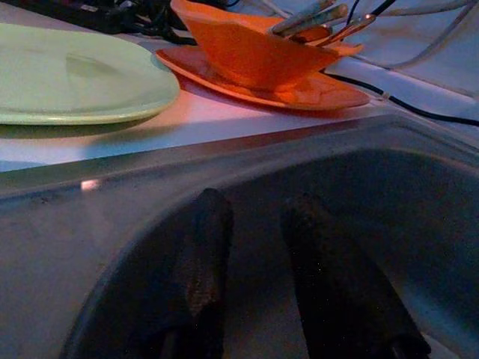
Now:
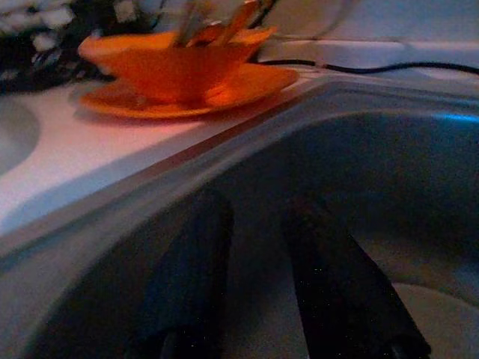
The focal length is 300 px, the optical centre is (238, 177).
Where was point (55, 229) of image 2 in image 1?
[128, 169]
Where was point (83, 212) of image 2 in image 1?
[154, 162]
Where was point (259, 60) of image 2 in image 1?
[326, 71]
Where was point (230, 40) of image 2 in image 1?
[325, 46]
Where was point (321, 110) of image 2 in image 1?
[382, 139]
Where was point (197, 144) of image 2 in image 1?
[264, 133]
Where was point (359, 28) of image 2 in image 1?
[437, 72]
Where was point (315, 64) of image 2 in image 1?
[382, 93]
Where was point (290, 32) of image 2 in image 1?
[365, 54]
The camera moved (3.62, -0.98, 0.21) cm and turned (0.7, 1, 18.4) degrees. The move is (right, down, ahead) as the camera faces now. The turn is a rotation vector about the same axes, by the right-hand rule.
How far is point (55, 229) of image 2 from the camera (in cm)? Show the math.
Same point in image 1: (128, 169)
Lens distortion: small
Without the rotation = (128, 169) rotated by (-0.7, -1, -18.4) degrees = (126, 209)
Disparity in x = 126 − 55 = 71 px
Pixels from centre = 126 − 238 = -112 px
Depth = (focal length × move right − pixels from centre × move ahead) / disparity = (300 × 3.62 − (-112) × 0.21) / 71 = (1086 − (-23.52)) / 71 = 1109.52 / 71 = 15.6 cm
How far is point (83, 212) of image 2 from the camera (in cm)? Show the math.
Same point in image 1: (154, 162)
Lens distortion: small
Without the rotation = (154, 162) rotated by (-0.7, -1, -18.4) degrees = (149, 194)
Disparity in x = 149 − 83 = 66 px
Pixels from centre = 149 − 238 = -89 px
Depth = (focal length × move right − pixels from centre × move ahead) / disparity = (300 × 3.62 − (-89) × 0.21) / 66 = (1086 − (-18.69)) / 66 = 1104.69 / 66 = 16.7 cm
